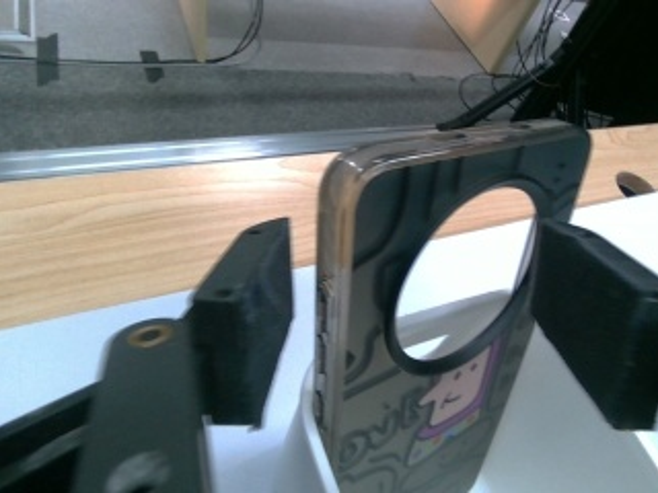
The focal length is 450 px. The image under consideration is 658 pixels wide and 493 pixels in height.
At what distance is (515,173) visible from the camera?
0.098 m

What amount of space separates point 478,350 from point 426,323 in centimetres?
1.8

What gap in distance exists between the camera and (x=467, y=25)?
6.323 feet

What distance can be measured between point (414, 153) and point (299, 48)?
5.527 ft

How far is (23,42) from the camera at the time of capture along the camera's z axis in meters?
1.306

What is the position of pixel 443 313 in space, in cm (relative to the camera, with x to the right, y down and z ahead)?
(3.6, 2.1, 13.9)

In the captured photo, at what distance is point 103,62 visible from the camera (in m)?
1.340

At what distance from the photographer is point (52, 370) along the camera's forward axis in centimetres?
19.9

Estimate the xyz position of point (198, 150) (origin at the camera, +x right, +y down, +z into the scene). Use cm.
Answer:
(-33.6, -24.9, 119.3)

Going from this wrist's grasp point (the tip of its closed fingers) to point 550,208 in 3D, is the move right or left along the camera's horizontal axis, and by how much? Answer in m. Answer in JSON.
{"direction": "right", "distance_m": 0.029}

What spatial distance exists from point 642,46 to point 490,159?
1548 millimetres

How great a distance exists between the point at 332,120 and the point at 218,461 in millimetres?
1318

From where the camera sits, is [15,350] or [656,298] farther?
[15,350]

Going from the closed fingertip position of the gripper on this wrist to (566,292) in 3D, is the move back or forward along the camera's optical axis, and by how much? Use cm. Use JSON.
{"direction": "back", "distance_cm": 2.3}

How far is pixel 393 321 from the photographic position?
98mm

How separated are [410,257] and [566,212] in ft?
0.141

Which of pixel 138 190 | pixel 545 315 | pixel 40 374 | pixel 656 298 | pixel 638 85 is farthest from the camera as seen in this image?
pixel 638 85

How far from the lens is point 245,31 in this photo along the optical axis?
5.117 ft

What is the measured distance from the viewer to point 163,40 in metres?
1.463

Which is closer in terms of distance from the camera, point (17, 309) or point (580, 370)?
point (580, 370)

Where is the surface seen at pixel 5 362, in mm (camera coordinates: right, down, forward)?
(-136, 49, 199)

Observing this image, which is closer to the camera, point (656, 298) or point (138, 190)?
point (656, 298)

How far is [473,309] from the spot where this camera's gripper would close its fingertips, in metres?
0.048

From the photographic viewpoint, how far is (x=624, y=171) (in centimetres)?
42.7

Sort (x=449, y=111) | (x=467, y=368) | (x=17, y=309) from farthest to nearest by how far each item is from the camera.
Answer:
(x=449, y=111) → (x=17, y=309) → (x=467, y=368)

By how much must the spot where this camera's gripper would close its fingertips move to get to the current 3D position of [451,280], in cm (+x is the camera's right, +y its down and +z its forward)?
(5.7, 1.9, 16.2)

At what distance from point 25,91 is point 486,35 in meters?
1.655
